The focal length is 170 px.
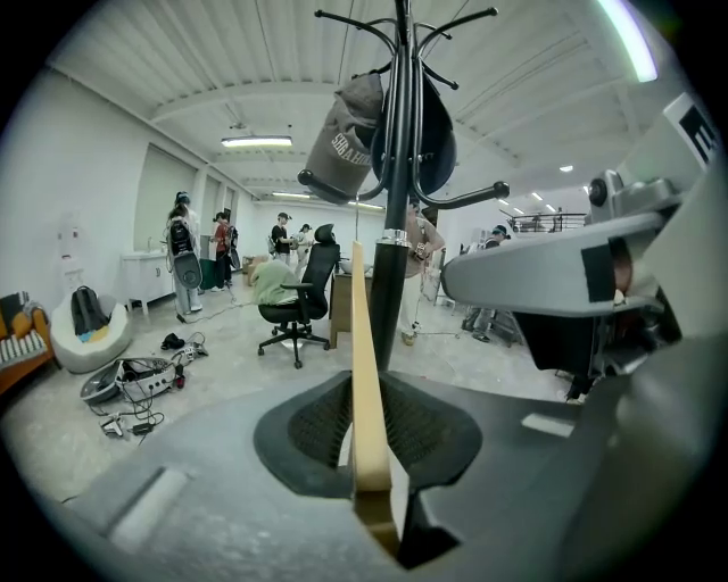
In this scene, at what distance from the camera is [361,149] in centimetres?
23.0

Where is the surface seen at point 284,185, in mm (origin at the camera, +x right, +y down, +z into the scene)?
(-2213, -2919, 4159)

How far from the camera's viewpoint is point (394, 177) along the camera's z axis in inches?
8.72

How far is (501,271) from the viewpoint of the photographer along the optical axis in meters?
0.07

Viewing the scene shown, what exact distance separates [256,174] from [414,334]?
5117mm

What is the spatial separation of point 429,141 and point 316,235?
59.45 inches

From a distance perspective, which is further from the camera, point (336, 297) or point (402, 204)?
point (336, 297)

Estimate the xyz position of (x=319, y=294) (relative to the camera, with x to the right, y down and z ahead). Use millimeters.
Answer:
(-385, 48, 1452)

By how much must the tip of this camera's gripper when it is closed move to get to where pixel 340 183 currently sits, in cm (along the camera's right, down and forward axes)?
(-5.0, -24.8, 17.5)

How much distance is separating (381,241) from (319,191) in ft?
0.39

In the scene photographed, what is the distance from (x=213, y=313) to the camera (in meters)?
1.95

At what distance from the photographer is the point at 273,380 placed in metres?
1.13

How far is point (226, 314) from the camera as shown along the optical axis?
6.597ft

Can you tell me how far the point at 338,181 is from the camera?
0.28 meters

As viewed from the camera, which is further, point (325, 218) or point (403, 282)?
point (325, 218)

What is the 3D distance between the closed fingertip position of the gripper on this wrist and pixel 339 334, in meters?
1.69

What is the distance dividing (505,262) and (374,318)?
0.21 meters

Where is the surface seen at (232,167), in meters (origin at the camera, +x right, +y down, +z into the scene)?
(-3.086, -2.876, 2.948)

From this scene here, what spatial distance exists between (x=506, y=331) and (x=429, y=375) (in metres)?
1.75

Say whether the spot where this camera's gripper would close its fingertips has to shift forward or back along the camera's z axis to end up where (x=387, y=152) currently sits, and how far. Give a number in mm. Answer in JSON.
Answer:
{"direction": "forward", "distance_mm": 103}

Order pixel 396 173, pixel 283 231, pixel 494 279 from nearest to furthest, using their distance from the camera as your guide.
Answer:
pixel 494 279 → pixel 396 173 → pixel 283 231

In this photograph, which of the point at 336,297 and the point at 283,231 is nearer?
the point at 336,297

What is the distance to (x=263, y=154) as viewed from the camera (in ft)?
8.95

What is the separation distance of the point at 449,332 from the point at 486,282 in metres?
2.67

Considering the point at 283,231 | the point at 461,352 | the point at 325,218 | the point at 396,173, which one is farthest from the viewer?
the point at 325,218

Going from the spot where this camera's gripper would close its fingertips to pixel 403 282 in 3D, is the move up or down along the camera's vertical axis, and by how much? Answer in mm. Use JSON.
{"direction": "up", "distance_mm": 64}

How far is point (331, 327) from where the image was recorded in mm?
1619
